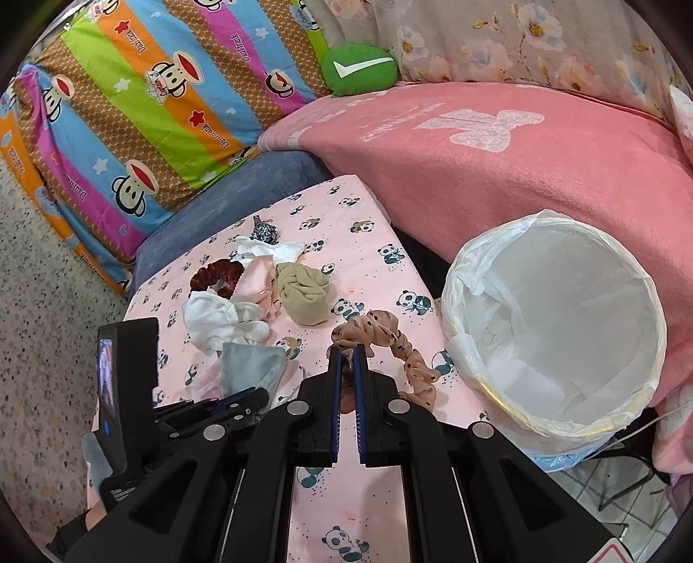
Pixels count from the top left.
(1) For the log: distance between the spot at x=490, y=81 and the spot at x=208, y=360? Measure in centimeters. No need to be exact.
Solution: approximately 116 centimeters
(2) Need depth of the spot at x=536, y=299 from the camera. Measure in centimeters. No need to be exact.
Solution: approximately 33 centimeters
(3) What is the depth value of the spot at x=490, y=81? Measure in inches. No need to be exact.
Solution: approximately 26 inches
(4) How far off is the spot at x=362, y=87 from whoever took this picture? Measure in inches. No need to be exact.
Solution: approximately 37 inches
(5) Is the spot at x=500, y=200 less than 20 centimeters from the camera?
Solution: no
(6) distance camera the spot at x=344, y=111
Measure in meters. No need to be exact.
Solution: approximately 0.76 meters
